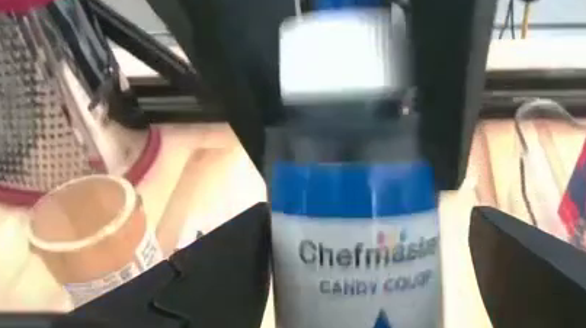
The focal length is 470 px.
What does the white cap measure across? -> The white cap: about 0.9 inches.
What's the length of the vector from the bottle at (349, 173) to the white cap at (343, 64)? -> Best guess: 0.8 inches.
